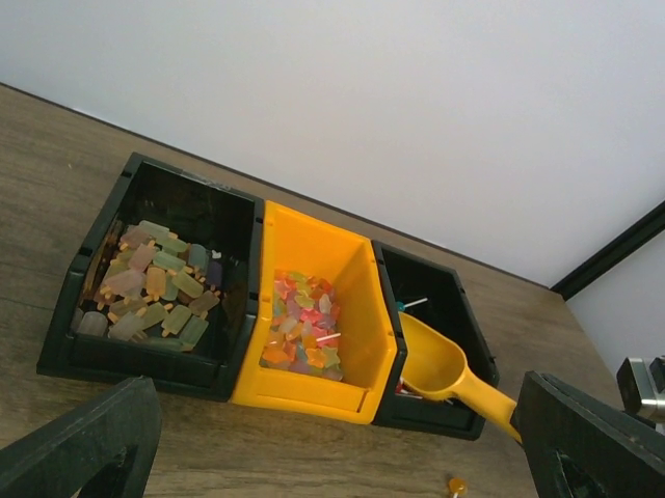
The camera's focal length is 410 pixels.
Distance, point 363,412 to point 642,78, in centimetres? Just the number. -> 58.5
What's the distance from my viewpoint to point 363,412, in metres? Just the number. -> 0.325
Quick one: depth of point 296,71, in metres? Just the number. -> 0.487
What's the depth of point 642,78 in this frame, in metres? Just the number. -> 0.550
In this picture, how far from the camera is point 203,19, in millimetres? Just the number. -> 436
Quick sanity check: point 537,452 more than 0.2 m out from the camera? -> no
